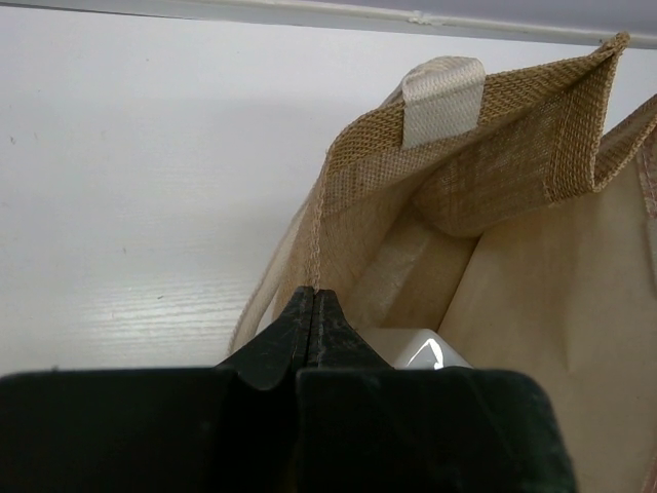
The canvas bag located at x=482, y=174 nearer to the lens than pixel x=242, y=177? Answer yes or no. yes
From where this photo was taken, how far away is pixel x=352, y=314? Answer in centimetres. 36.3 cm
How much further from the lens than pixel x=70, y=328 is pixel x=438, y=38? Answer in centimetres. 12.6 cm
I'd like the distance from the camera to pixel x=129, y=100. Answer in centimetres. 39.2 cm
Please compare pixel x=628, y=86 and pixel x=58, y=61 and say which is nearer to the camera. pixel x=58, y=61
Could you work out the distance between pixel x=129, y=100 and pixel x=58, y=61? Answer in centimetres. 7.8 cm
